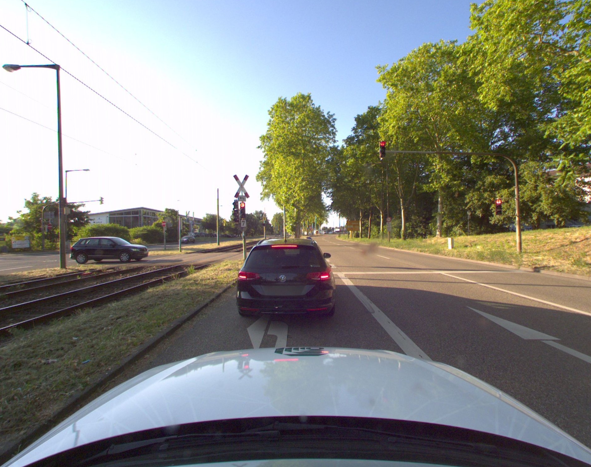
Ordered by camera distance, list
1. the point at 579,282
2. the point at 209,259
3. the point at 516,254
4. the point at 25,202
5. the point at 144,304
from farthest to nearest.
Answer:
the point at 25,202, the point at 209,259, the point at 516,254, the point at 579,282, the point at 144,304

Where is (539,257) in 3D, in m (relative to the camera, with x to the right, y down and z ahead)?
(11.09, 1.05, 13.66)

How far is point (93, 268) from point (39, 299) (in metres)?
8.23

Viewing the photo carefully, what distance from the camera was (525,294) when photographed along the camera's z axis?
731cm

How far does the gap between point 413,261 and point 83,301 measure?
14626 mm

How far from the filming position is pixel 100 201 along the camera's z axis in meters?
34.3

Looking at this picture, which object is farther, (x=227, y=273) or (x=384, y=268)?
(x=384, y=268)

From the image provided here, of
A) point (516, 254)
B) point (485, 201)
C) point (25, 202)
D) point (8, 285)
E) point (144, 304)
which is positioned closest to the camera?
point (144, 304)

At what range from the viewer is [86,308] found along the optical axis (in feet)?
22.4

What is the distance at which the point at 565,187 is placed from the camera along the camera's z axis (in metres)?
23.9

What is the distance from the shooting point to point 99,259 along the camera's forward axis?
18830mm

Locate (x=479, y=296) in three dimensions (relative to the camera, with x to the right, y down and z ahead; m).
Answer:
(4.33, 1.47, 7.07)

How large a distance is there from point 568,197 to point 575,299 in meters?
23.4

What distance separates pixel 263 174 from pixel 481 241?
1696 inches

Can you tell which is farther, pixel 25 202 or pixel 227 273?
pixel 25 202

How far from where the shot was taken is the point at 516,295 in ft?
23.6

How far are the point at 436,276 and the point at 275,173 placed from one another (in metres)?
34.8

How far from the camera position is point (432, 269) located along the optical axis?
1235cm

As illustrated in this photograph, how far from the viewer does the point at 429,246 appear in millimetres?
24297

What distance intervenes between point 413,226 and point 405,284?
47.1 meters

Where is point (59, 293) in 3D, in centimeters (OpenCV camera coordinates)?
(-708, 177, 905)

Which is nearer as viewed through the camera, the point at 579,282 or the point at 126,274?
the point at 579,282

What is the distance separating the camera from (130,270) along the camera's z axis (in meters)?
14.6
